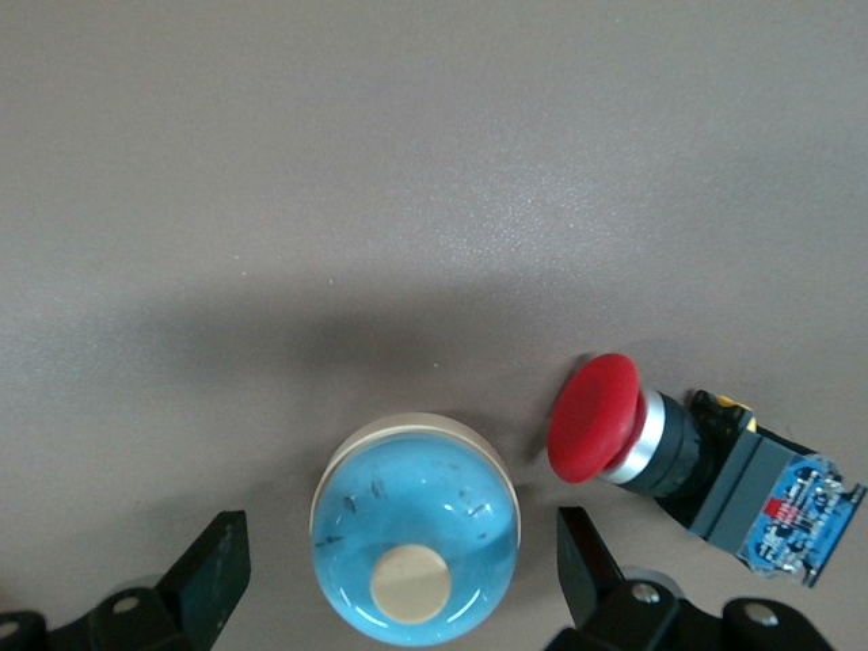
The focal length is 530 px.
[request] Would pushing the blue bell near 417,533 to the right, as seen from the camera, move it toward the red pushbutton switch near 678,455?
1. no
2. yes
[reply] 2. yes
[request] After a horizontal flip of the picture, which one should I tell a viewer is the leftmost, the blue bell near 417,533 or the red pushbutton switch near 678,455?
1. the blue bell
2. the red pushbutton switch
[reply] 2. the red pushbutton switch
